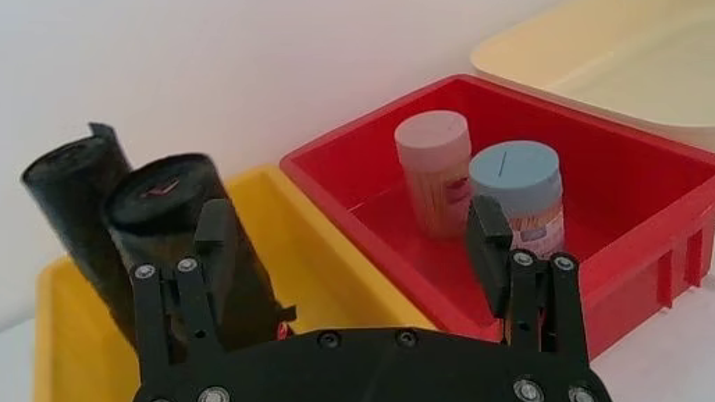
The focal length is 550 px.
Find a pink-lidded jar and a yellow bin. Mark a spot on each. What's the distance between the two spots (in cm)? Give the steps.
Pink-lidded jar: at (431, 138), depth ≈ 36.0 cm
Yellow bin: at (85, 365), depth ≈ 33.8 cm
Offset across the image ≈ 26.0 cm
Depth offset = 36.0 - 33.8 = 2.2 cm
Distance = √(offset across the image² + depth offset²) = √(26.0² + 2.2²) = 26.1 cm
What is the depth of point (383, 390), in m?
0.103
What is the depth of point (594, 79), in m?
0.533
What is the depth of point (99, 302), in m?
0.390
